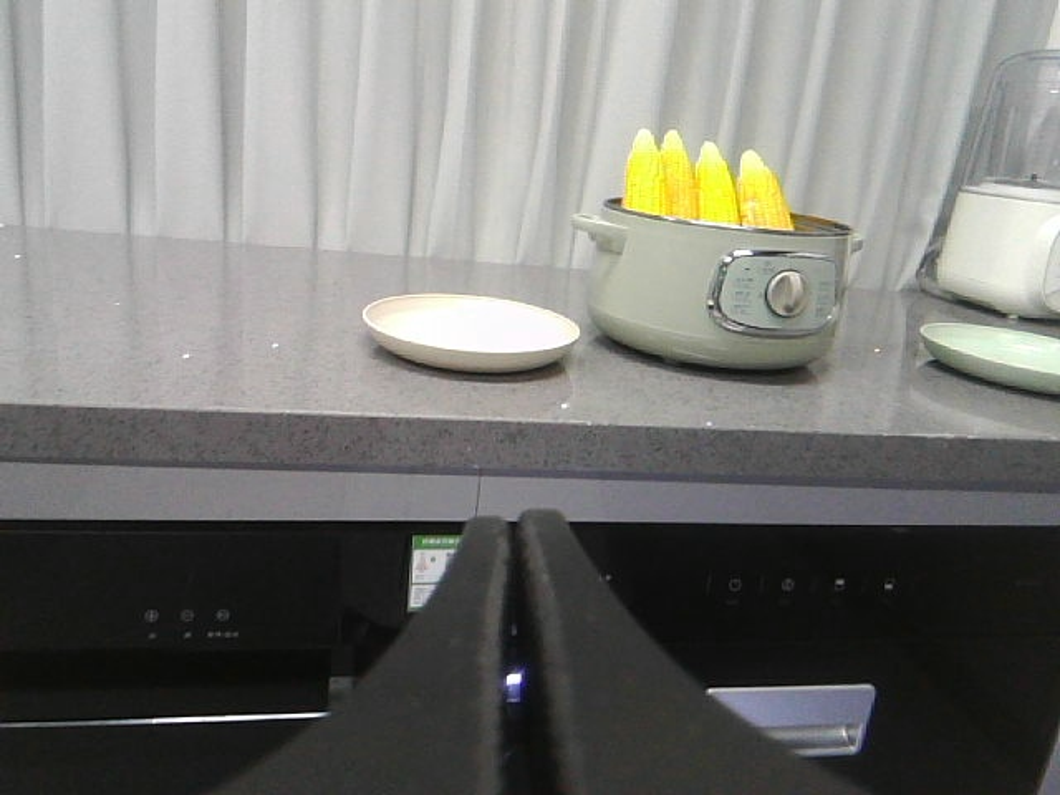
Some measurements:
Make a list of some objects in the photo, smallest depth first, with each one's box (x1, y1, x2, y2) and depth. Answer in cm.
- beige shallow bowl: [363, 293, 580, 373], 77.6 cm
- yellow corn cob: [623, 129, 664, 214], 82.2 cm
- yellow corn cob: [661, 129, 697, 219], 84.8 cm
- yellow corn cob: [737, 149, 793, 230], 84.9 cm
- yellow corn cob: [696, 141, 740, 224], 86.7 cm
- pale green plate: [921, 323, 1060, 394], 89.0 cm
- white blender: [919, 50, 1060, 318], 115.9 cm

